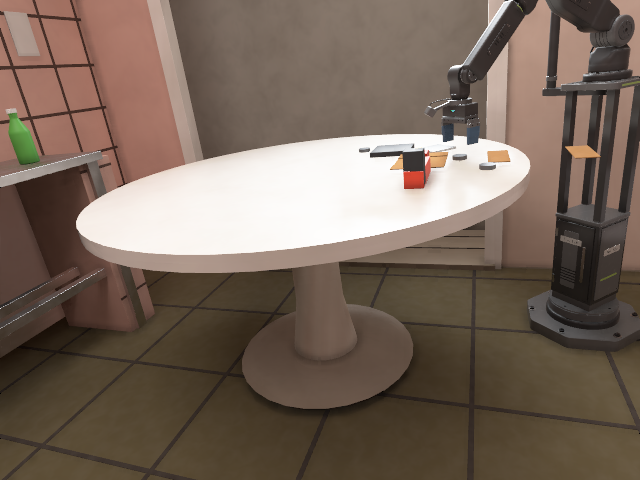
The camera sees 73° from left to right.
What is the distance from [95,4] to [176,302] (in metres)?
1.71

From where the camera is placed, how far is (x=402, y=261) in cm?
237.2

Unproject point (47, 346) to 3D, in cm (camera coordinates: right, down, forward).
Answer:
(-129.1, 50.5, 204.8)

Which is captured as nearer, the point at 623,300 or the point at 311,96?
the point at 623,300

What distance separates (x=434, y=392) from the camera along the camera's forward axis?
1.45 meters

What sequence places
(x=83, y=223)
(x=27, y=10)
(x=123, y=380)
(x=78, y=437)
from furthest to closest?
1. (x=27, y=10)
2. (x=123, y=380)
3. (x=78, y=437)
4. (x=83, y=223)

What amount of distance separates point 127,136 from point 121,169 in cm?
22.2

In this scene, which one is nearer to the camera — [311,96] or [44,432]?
[44,432]

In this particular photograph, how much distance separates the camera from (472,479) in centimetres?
113.7

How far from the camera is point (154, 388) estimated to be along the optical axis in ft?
5.43

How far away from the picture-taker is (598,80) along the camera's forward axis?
135.3cm

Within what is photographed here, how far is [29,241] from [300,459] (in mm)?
1638

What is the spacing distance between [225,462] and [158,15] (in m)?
2.17

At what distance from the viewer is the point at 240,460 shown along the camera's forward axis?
1.29 m

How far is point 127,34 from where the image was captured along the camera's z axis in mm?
2404

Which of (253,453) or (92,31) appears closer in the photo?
(253,453)

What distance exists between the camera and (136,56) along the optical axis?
2.44 m

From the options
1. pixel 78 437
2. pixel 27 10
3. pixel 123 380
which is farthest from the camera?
pixel 27 10

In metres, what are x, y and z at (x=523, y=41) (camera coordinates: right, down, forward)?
(0.860, -0.839, 1.827)

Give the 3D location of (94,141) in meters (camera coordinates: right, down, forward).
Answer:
(-1.334, -0.583, 2.557)

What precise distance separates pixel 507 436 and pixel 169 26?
243.3 centimetres

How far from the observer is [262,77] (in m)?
2.79

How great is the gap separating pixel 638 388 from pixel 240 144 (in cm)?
254.3
